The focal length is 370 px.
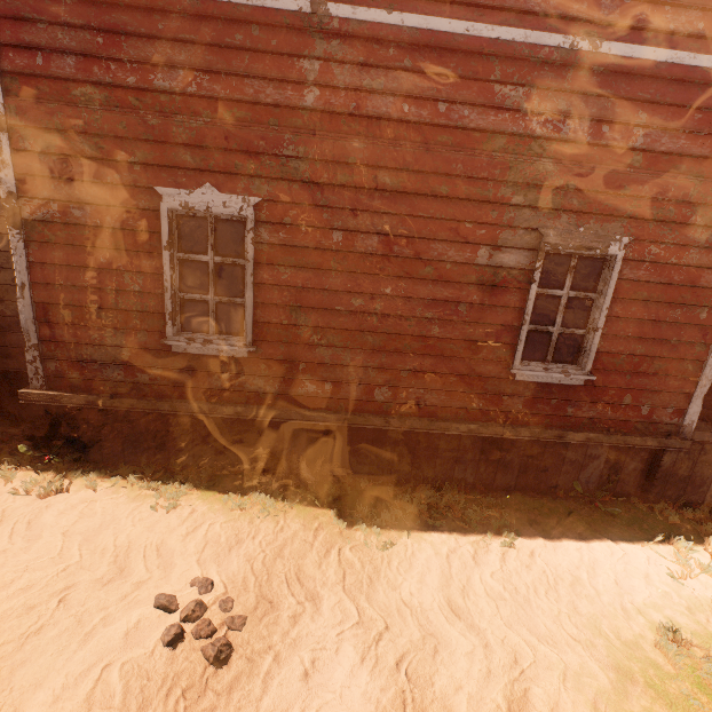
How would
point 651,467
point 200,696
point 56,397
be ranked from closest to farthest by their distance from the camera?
1. point 200,696
2. point 56,397
3. point 651,467

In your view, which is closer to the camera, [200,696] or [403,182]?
[200,696]

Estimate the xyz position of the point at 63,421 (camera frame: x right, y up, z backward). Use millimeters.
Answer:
(-3607, -809, -4527)

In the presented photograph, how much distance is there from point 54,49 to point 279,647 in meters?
5.51

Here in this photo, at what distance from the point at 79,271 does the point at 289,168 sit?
2501mm

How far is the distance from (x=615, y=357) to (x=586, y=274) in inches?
125

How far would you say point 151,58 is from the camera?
11.1 feet

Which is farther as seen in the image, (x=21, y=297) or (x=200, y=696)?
(x=21, y=297)

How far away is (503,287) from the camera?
4.12 m

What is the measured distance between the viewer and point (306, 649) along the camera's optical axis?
2.79m

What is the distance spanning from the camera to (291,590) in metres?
3.28

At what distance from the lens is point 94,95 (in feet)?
11.4

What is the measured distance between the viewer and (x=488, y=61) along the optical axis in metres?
3.49

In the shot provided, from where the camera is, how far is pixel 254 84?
348 centimetres

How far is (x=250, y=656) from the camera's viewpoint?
2.72 m

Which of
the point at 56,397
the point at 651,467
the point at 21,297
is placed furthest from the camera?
the point at 651,467

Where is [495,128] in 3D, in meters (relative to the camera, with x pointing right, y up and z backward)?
(1.39, 2.27, -3.64)

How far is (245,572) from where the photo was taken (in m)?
3.38

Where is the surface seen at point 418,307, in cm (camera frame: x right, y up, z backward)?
(71, 55, -414)

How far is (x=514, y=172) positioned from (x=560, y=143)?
52 centimetres

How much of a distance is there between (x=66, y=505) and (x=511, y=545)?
4831mm

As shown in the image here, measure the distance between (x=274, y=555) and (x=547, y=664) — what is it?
8.04 ft

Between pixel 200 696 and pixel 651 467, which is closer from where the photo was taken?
pixel 200 696
